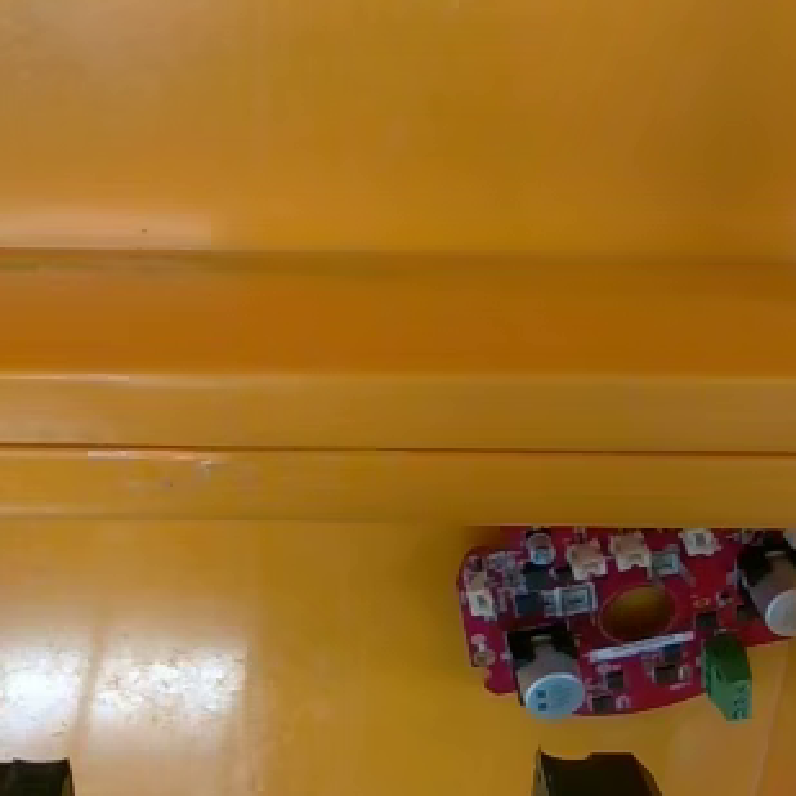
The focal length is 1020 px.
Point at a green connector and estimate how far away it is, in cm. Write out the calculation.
Pixel: (727, 673)
Endpoints: (727, 634), (727, 720)
Size in pixels = 720 - 634 = 86 px
True size ≈ 2.2 cm
Depth = focal length · true size / size in pixels = 1020 · 2.2 / 86 = 26.1 cm
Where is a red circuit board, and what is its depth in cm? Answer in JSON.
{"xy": [632, 622], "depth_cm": 26.8}
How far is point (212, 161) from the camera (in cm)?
23.4
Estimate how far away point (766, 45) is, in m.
0.227
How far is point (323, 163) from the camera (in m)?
0.235
